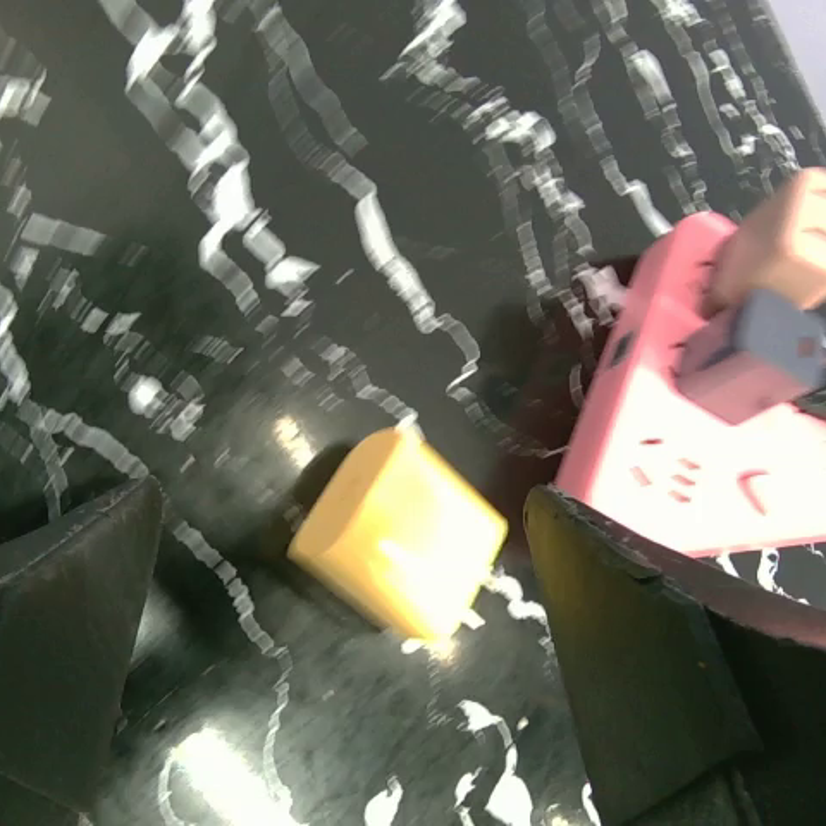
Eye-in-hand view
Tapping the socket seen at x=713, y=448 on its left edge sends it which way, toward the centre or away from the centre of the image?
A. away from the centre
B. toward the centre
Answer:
A. away from the centre
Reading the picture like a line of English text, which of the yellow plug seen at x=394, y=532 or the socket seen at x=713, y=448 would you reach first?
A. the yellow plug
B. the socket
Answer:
A. the yellow plug
